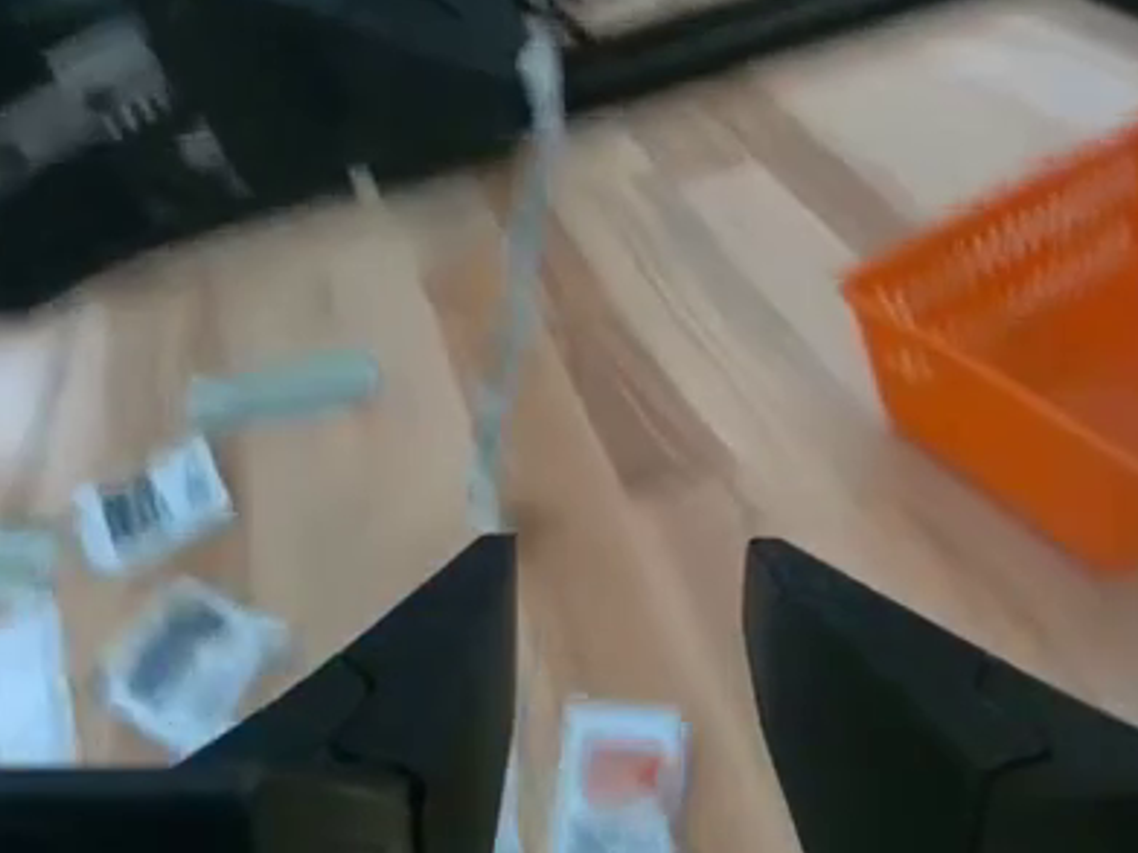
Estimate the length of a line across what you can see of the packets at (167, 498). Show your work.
Physical size ~ 5.8 cm
Opposite edges: (80, 538), (221, 475)
Apparent size = sqrt((221 - 80)**2 + (538 - 475)**2) = 154 px
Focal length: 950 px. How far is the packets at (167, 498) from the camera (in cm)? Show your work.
Depth = focal length * physical size / apparent size = 950 * 5.8 / 154 = 35.8 cm
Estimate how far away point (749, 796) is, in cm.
23.6
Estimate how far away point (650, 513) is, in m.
0.314
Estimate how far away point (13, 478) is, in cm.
40.0
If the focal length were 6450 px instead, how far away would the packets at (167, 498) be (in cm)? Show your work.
Depth = focal length * physical size / apparent size = 6450 * 5.8 / 154 = 242.9 cm
